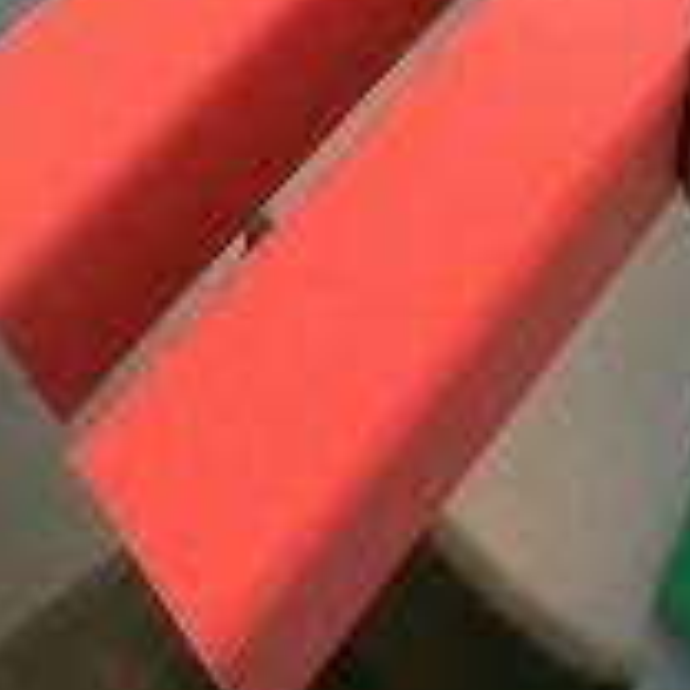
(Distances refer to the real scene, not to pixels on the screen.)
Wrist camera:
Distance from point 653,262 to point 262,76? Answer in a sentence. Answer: I'd say 11 inches.
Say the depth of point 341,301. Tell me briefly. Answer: Roughly 4 inches from the viewpoint.
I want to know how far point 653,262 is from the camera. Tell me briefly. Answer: About 15 inches from the camera.
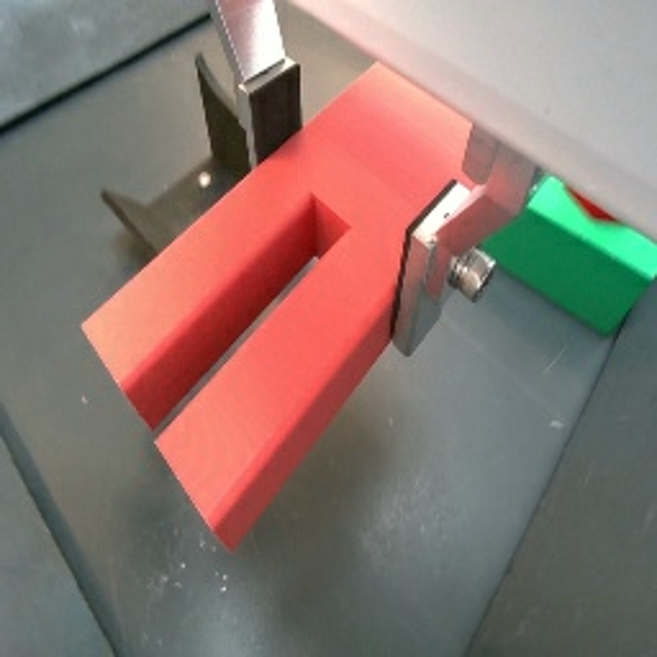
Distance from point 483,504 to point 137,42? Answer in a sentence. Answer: I'd say 19 inches.
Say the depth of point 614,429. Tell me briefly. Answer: Roughly 9 inches from the viewpoint.
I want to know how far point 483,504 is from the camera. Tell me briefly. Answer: About 9 inches from the camera.
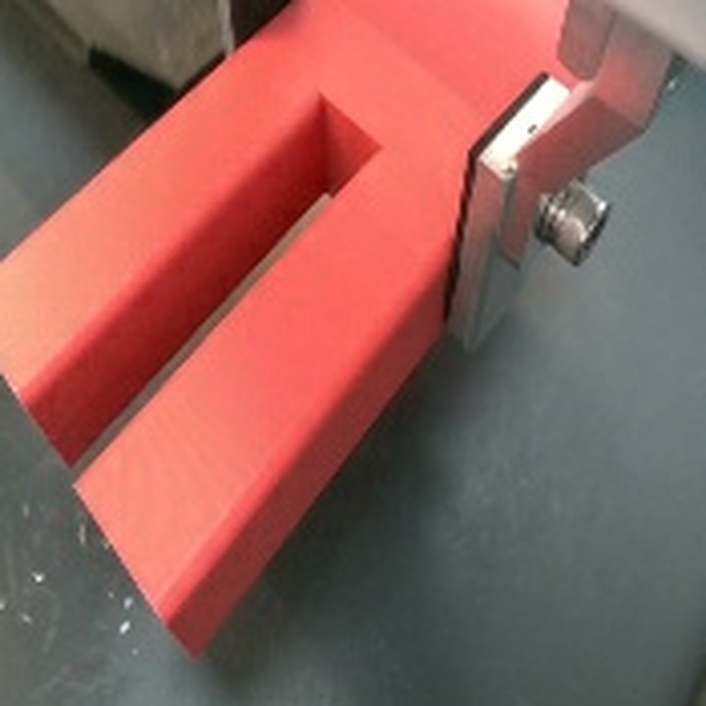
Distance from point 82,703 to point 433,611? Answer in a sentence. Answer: I'd say 3 inches.
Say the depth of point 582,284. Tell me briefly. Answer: Roughly 8 inches from the viewpoint.
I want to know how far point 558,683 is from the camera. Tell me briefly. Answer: About 6 inches from the camera.
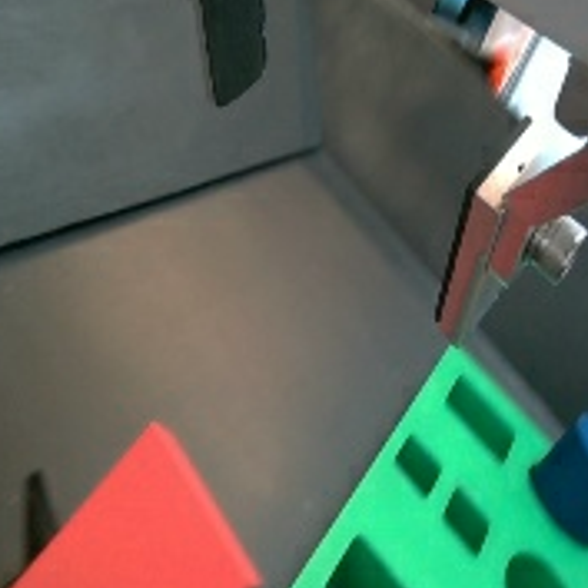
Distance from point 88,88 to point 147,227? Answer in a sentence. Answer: I'd say 4 inches.
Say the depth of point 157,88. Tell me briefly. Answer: Roughly 18 inches from the viewpoint.
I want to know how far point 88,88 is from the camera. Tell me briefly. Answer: About 16 inches from the camera.
